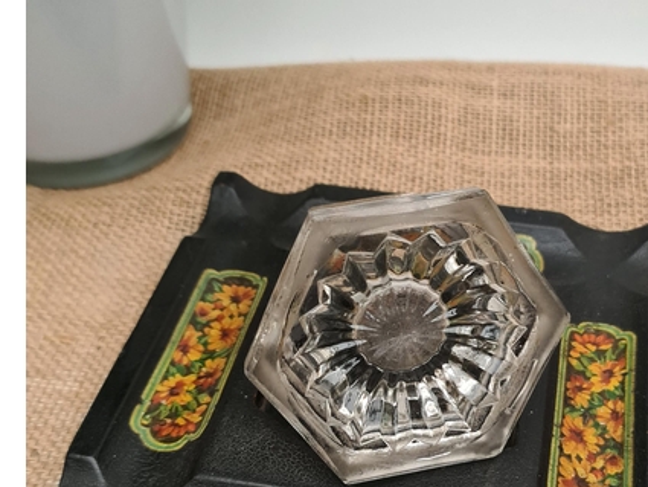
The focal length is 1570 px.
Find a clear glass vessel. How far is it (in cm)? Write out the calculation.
Pixel: (404, 333)
Opposite edges: (279, 409), (526, 257)
Apparent size = √((526 − 279)² + (409 − 257)²) = 290 px
Physical size ≈ 6.8 cm
Depth = focal length × physical size ÷ apparent size = 1570 × 6.8 ÷ 290 = 36.8 cm
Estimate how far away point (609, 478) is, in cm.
36.7
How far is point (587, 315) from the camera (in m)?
0.401
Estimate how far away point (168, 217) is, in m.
0.469
